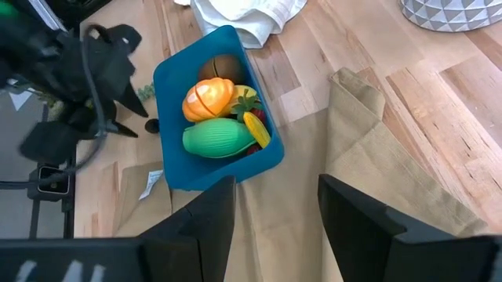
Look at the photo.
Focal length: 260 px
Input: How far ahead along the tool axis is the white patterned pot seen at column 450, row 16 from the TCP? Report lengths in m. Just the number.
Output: 0.190
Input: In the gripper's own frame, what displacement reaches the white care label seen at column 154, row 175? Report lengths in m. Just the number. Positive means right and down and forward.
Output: [-0.155, 0.116, 0.224]
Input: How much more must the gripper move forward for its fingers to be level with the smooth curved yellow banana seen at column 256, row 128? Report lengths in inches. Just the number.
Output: 6.8
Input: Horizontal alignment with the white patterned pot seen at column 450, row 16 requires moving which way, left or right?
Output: right
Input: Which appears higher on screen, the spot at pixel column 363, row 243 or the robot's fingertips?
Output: the robot's fingertips
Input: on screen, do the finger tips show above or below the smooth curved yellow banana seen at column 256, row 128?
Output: below
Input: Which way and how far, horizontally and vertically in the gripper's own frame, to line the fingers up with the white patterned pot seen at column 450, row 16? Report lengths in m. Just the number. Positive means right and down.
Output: [0.187, -0.085]
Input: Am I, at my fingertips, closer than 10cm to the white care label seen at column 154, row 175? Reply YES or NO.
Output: NO
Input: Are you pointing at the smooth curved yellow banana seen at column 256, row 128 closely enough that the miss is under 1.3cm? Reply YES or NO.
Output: NO
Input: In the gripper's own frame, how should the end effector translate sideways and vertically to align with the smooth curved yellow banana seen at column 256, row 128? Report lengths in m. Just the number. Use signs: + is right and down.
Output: [-0.010, 0.030]
